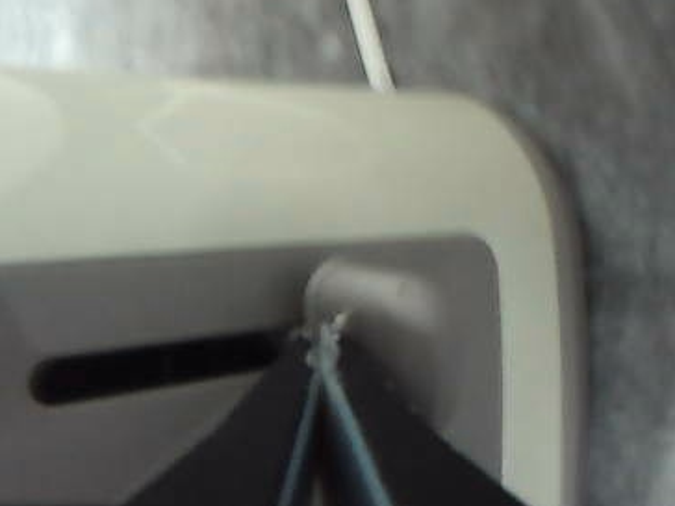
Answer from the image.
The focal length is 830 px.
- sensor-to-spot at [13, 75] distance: 134 mm
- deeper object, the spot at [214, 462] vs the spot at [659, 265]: the spot at [659, 265]
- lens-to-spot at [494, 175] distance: 180 mm
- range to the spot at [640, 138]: 186 mm
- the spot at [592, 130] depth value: 196 mm
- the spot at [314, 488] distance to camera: 118 mm
